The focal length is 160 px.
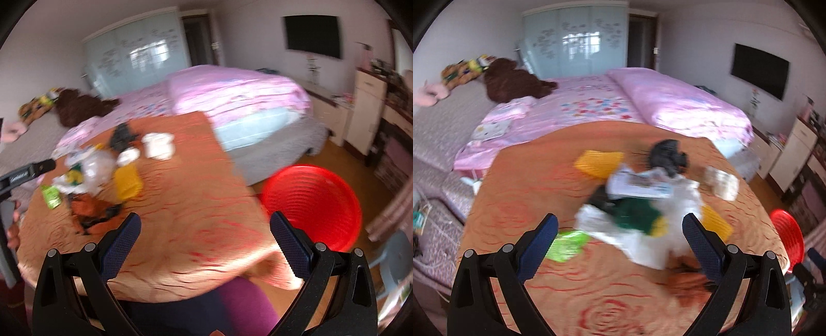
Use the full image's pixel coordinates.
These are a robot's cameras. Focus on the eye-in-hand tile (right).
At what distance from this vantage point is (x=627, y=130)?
0.45 metres

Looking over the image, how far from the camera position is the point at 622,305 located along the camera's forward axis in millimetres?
137

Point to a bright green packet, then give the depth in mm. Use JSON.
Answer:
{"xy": [567, 243], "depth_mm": 167}

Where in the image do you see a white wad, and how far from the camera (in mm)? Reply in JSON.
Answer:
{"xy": [721, 184], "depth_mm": 241}

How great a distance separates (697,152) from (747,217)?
206mm

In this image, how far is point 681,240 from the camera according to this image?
6.91 inches

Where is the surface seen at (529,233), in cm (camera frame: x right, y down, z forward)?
(-5.2, 3.6, 7.7)

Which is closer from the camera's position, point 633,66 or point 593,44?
point 593,44

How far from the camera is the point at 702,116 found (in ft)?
2.31

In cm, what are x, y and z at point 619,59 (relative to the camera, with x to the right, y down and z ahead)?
(0.5, -247.6, 286.0)

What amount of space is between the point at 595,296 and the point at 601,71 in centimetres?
370.9

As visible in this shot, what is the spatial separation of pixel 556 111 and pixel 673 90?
76.7 cm

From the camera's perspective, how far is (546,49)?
231.4cm

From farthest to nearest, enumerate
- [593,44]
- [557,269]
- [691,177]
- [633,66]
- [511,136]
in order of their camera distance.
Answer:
[633,66], [593,44], [511,136], [691,177], [557,269]

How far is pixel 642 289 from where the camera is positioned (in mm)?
153

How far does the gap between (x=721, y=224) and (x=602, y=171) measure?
0.22 m

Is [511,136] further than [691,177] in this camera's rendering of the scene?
Yes

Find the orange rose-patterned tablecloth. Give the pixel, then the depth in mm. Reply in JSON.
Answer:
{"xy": [542, 191], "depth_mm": 254}

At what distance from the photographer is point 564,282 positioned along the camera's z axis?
15.3 cm

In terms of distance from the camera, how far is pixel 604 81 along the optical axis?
1604 millimetres
